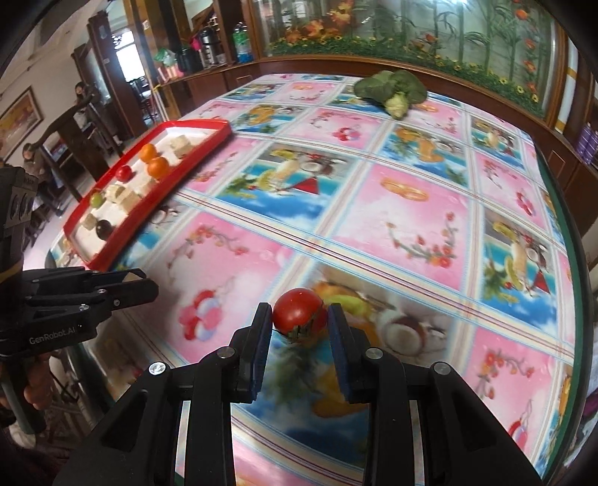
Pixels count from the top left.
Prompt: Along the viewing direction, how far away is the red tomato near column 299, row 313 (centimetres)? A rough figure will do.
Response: 11

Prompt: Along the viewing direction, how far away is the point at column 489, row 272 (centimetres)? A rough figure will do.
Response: 15

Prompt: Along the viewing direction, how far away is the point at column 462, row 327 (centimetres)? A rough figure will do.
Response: 13

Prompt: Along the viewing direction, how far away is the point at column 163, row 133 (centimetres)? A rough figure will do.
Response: 37

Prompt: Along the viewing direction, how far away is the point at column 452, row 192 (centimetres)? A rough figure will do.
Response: 21

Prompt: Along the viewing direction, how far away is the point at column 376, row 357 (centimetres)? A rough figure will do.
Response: 7

